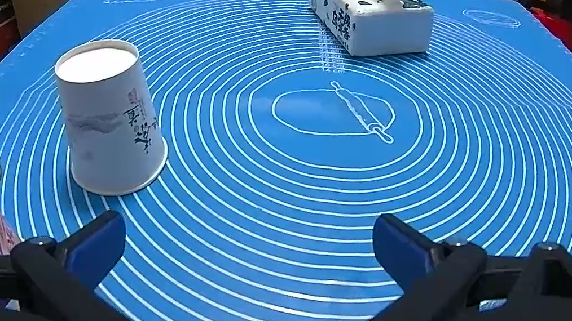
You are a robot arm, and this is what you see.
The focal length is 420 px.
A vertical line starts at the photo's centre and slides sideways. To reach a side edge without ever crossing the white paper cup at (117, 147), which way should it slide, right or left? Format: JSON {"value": "right"}
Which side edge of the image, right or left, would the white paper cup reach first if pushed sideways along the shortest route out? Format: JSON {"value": "left"}
